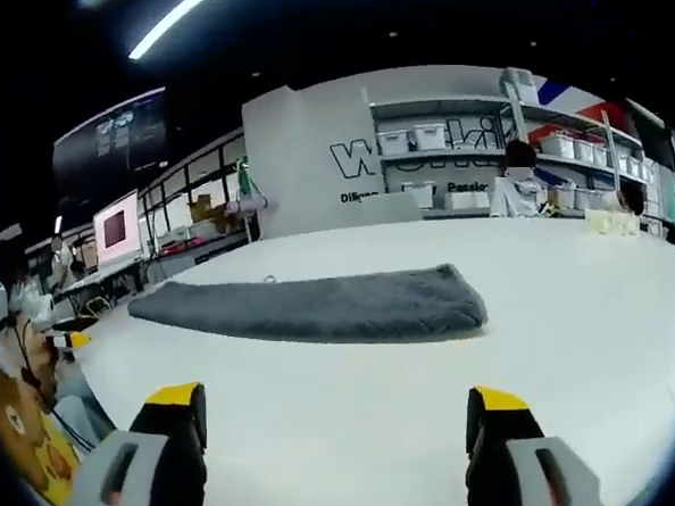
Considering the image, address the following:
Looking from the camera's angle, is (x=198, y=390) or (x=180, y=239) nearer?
(x=198, y=390)

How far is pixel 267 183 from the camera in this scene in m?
3.073

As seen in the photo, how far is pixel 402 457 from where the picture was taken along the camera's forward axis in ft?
0.332

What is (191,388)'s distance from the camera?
8.3 centimetres

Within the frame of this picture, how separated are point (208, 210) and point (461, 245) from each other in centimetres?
314.2

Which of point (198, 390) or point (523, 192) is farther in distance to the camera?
point (523, 192)

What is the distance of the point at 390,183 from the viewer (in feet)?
9.161

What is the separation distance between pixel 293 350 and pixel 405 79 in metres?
3.358

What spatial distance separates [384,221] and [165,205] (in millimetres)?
5157

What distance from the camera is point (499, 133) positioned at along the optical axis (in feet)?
7.543

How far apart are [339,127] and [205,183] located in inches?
113.22

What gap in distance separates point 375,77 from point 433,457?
3.444 m

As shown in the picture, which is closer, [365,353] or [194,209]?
[365,353]

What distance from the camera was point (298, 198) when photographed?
307.1cm

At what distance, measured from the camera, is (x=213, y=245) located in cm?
245.7

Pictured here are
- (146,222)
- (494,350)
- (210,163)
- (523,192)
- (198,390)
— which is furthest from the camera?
(146,222)

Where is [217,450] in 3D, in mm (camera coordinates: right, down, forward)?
(-89, 142, 113)

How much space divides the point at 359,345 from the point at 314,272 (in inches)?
12.61

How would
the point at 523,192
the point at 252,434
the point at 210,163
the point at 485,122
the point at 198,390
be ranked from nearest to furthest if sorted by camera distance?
the point at 198,390 → the point at 252,434 → the point at 523,192 → the point at 485,122 → the point at 210,163

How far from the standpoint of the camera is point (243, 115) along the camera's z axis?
2880mm

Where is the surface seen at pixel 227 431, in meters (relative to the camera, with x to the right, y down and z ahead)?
(-0.087, 0.137, 0.133)

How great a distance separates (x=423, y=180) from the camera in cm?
269.5

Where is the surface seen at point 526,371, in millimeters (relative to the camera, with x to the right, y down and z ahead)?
(160, 95, 136)
